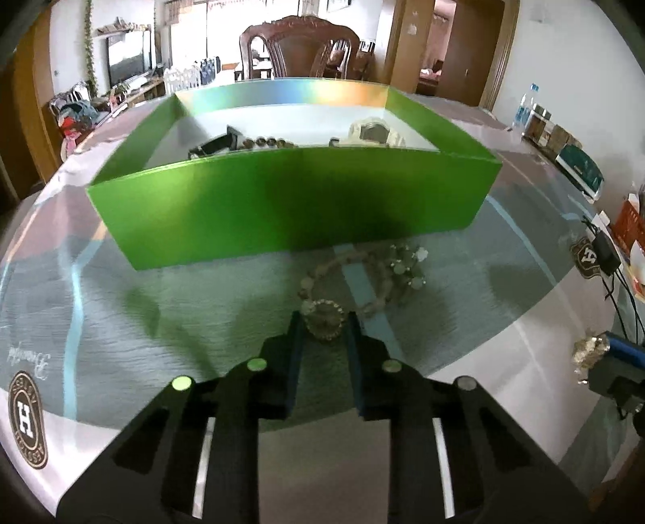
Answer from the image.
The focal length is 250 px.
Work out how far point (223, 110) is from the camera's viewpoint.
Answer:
9.5 inches
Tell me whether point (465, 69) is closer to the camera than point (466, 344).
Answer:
No
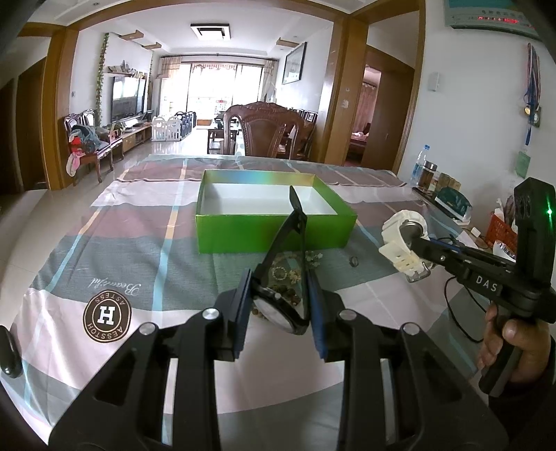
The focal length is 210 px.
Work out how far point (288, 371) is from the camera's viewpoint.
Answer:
7.5 inches
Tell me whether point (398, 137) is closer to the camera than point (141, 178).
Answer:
No
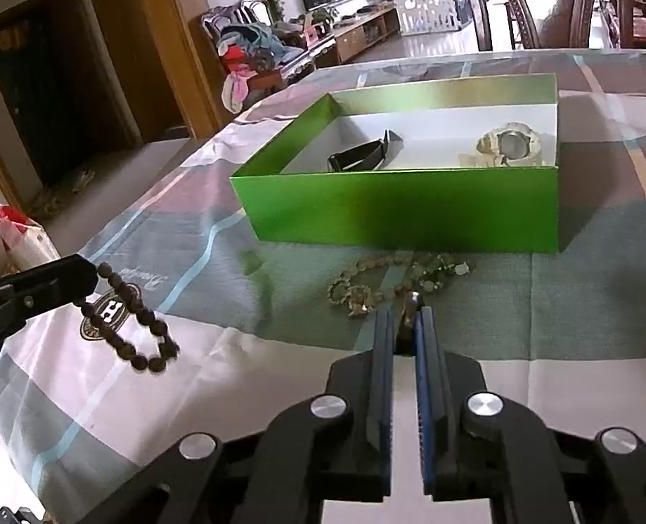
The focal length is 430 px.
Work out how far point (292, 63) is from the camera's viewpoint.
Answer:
123.7 inches
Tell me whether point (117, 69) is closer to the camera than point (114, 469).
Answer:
No
